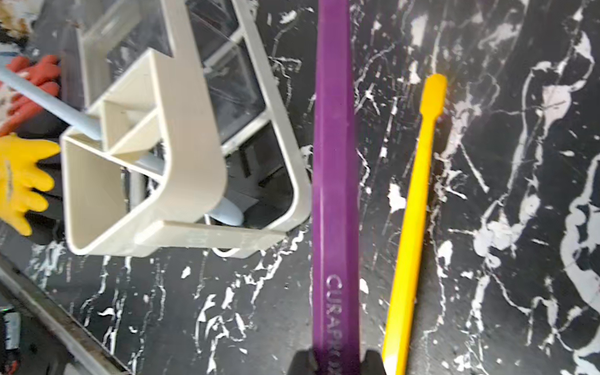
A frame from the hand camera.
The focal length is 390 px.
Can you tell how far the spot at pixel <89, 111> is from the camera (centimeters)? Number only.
21.8
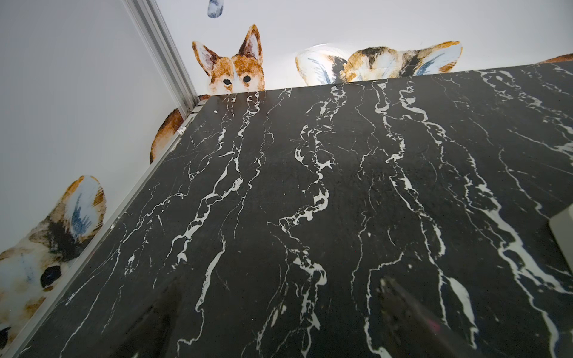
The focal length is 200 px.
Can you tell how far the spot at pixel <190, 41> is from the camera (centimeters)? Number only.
40.7
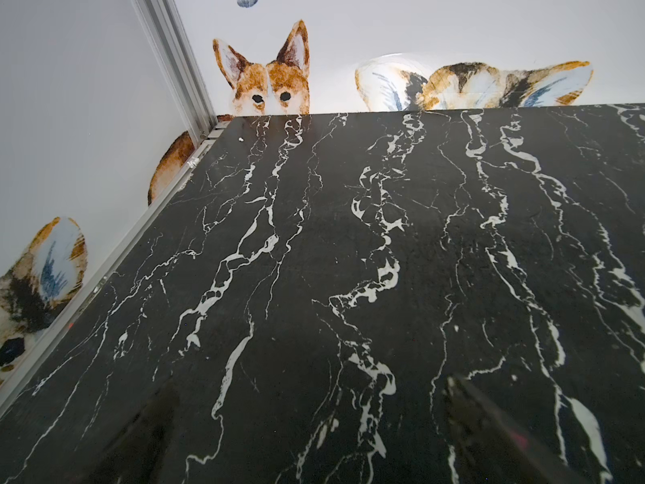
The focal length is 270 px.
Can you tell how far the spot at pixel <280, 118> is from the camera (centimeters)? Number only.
40.1
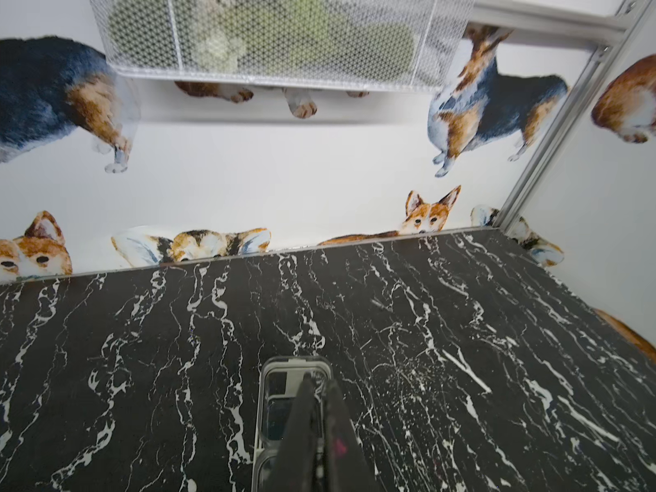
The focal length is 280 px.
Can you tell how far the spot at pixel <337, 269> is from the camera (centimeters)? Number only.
56.6
